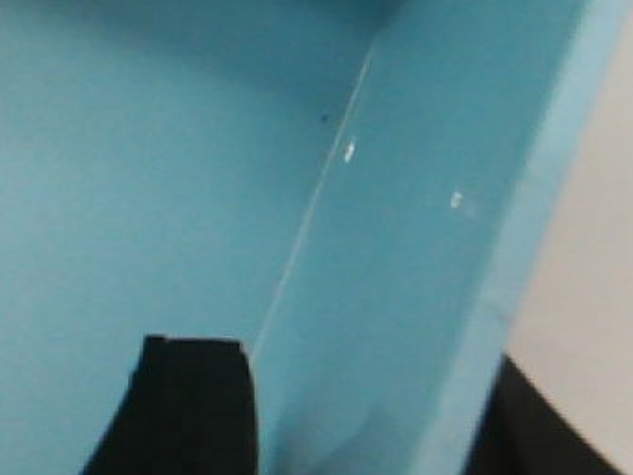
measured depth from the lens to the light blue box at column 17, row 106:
18.8cm.
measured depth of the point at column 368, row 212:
13.8cm.
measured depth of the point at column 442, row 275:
8.8cm.
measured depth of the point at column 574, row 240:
21.5cm.
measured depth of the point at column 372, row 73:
18.8cm.
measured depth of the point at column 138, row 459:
8.6cm.
